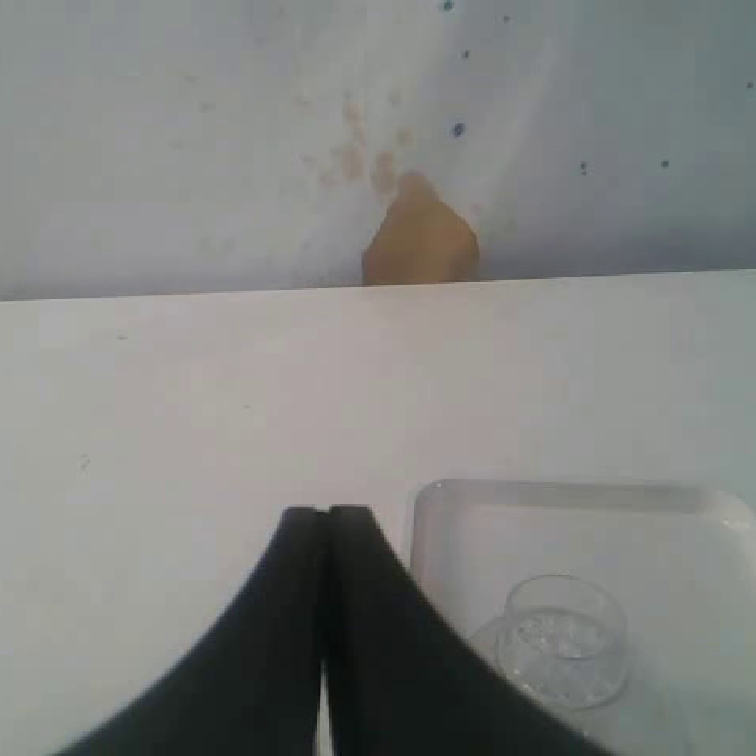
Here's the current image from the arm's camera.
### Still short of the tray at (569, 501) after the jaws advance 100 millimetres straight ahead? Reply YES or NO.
YES

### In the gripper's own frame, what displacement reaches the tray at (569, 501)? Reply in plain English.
Move the gripper 138 millimetres to the right, 158 millimetres down and 267 millimetres forward.

